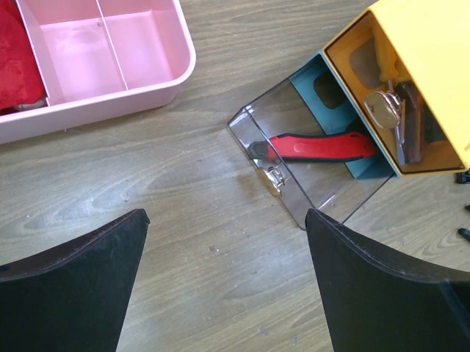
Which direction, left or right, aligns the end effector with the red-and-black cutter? Right.
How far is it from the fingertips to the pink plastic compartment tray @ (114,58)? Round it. 0.25 meters.
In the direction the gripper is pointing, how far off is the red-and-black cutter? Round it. 0.18 meters.
